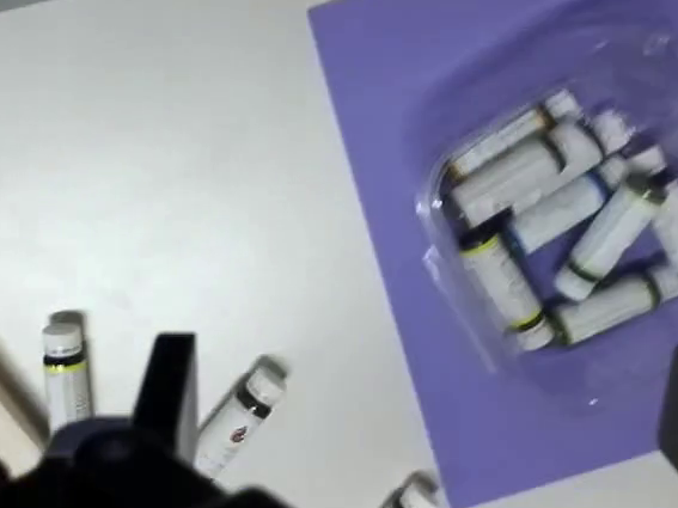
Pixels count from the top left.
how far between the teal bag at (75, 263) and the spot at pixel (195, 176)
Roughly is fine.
Teal bag not visible.
